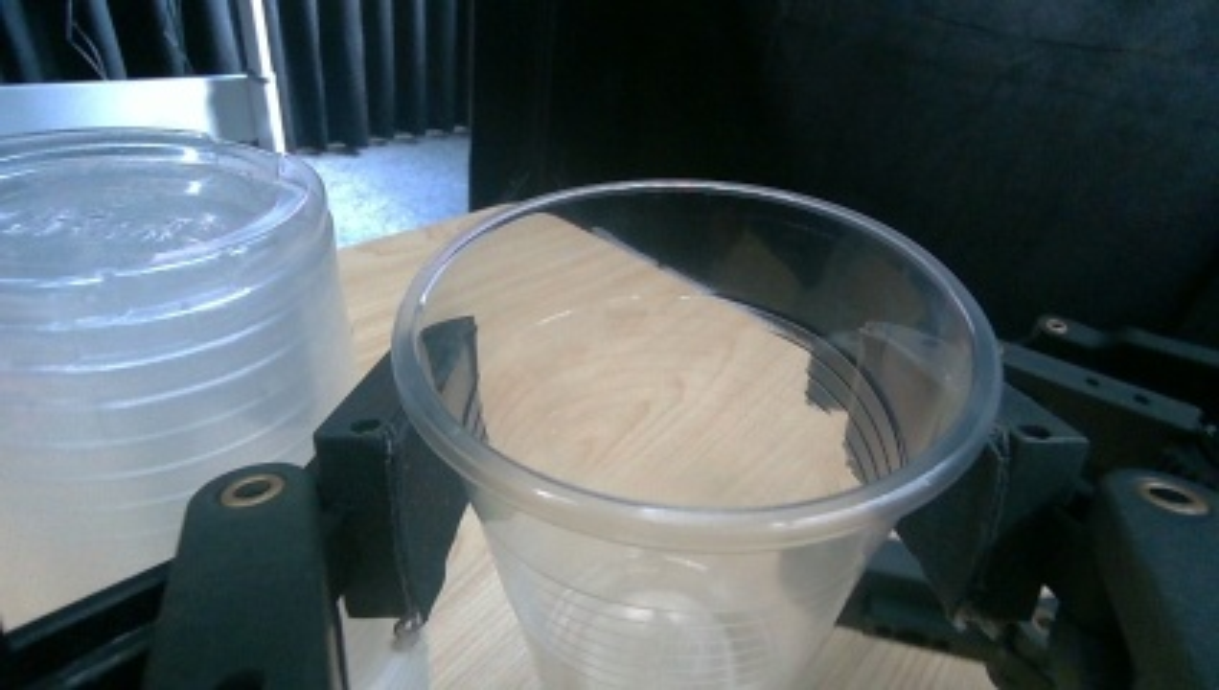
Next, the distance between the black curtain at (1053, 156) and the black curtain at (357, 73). 200.8cm or so.
